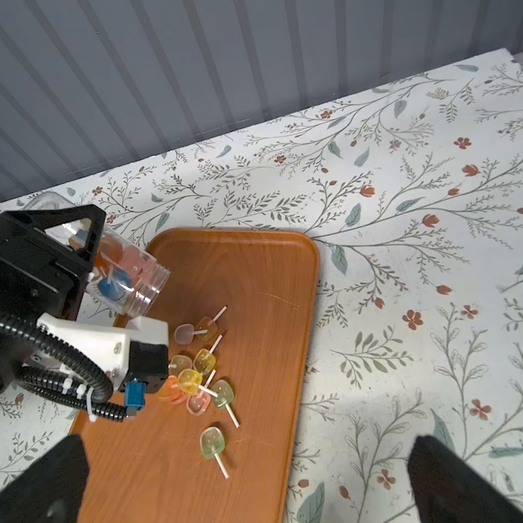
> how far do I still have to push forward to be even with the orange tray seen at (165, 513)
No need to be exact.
99 mm
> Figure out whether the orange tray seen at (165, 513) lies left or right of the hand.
left
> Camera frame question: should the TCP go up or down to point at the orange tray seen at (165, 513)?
down
